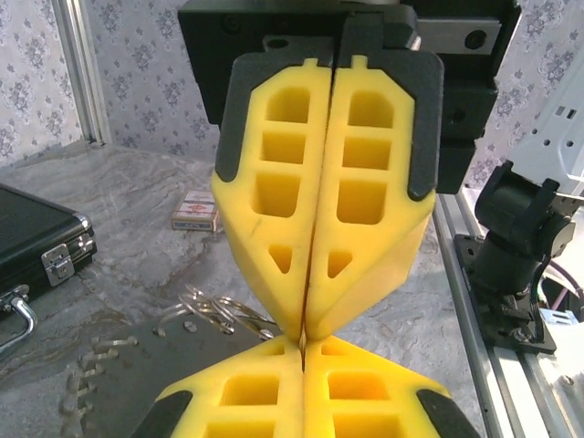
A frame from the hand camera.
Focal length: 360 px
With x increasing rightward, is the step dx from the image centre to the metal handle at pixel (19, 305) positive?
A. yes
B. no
B.
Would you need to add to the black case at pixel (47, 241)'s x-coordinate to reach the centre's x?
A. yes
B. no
A.
